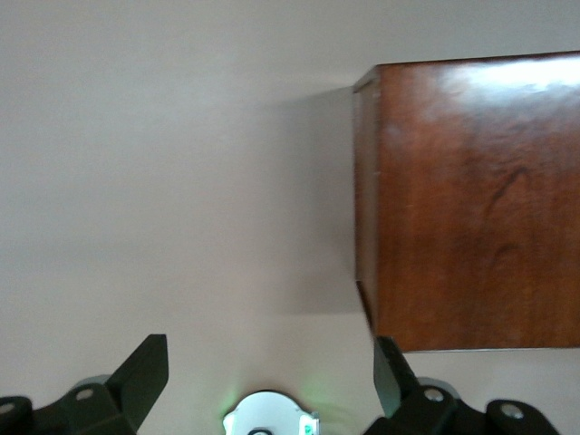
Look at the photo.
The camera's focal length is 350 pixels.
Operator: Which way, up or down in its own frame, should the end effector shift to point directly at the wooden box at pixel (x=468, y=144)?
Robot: up
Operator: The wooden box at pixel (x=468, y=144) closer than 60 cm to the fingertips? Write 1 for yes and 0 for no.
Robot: 1
